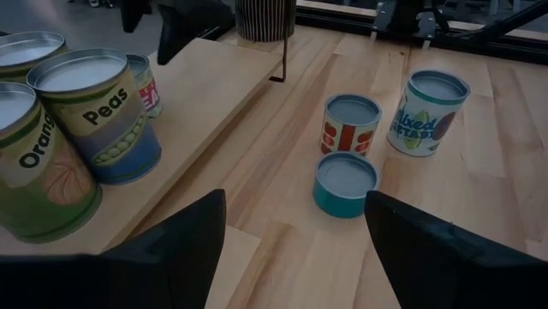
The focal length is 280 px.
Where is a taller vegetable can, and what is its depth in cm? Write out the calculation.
Pixel: (425, 112)
Endpoints: (399, 151), (446, 72)
Size in the image = √((446 − 399)² + (151 − 72)²) = 92 px
Actual size ≈ 10.7 cm
Depth = focal length × actual size ÷ size in the image = 280 × 10.7 ÷ 92 = 32.6 cm
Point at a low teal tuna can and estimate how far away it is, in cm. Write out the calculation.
Pixel: (343, 182)
Endpoints: (328, 214), (356, 155)
Size in the image = √((356 − 328)² + (214 − 155)²) = 65 px
Actual size ≈ 7.4 cm
Depth = focal length × actual size ÷ size in the image = 280 × 7.4 ÷ 65 = 31.9 cm
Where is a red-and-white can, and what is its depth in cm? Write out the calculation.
Pixel: (351, 124)
Endpoints: (322, 122), (376, 127)
Size in the image = √((376 − 322)² + (127 − 122)²) = 54 px
Actual size ≈ 6.0 cm
Depth = focal length × actual size ÷ size in the image = 280 × 6.0 ÷ 54 = 31.1 cm
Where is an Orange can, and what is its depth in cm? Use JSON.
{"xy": [34, 172], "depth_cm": 18.6}
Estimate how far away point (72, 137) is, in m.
0.22
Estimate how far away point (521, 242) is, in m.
0.27
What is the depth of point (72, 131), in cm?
21.9
